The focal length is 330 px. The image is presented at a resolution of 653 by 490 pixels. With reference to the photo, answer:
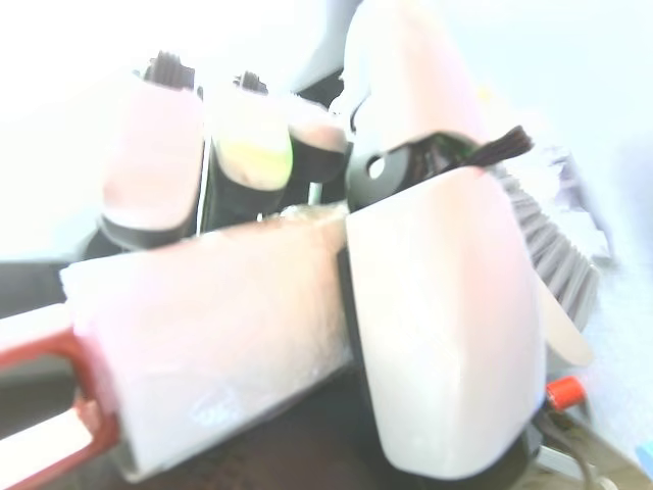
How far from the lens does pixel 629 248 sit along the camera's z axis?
0.187m

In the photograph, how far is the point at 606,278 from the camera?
21.7cm

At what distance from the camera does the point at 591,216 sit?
0.686 feet

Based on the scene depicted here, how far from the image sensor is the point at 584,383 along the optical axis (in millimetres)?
311
